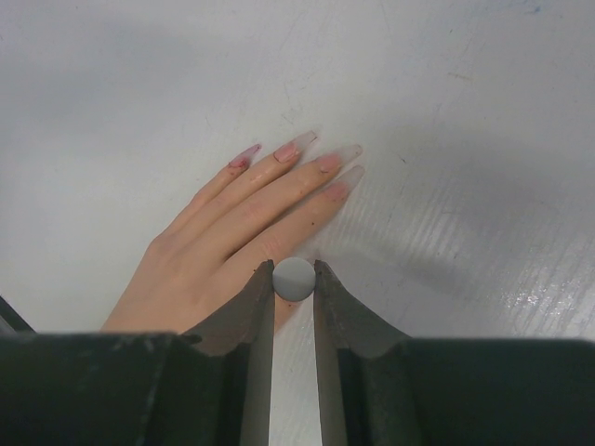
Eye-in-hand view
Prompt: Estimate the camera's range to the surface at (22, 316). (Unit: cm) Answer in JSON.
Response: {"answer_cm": 31.0}

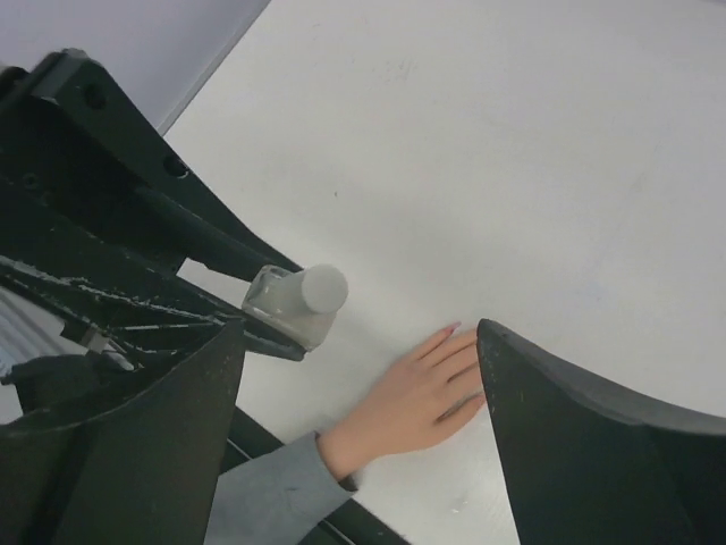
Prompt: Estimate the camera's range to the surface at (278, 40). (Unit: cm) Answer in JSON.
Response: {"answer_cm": 65.6}

